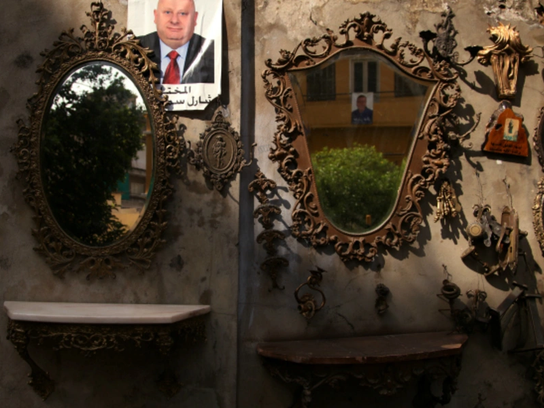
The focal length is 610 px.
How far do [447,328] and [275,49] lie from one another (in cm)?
236

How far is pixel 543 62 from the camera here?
4756 millimetres

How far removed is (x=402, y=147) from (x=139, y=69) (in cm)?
196

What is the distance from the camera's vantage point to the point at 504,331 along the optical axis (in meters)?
4.29

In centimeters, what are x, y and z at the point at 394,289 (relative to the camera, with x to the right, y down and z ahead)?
(87, 61, 436)

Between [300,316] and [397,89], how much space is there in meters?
1.79

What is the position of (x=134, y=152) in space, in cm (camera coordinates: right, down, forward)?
(-95, -36, 423)

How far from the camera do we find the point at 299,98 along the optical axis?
14.3ft

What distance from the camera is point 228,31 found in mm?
4316

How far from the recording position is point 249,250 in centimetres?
426

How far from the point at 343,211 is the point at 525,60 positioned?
185 cm

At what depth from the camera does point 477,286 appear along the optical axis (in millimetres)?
4439

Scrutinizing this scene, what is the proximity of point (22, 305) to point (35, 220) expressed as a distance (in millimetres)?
591

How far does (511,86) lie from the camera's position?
15.0 ft

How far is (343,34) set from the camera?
443cm

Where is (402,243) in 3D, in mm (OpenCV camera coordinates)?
(943, 282, 4403)

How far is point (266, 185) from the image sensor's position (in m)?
4.25

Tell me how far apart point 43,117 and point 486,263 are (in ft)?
10.9
